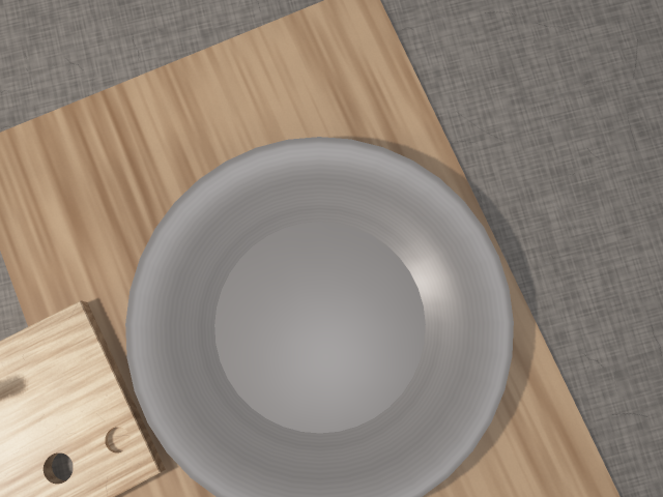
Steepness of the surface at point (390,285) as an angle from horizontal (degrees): 0
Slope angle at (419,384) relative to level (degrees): 25
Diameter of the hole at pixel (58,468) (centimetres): 1.3
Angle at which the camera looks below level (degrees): 80
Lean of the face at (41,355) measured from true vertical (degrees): 90
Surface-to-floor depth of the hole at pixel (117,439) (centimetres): 0.4
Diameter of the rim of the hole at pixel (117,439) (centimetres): 1.1
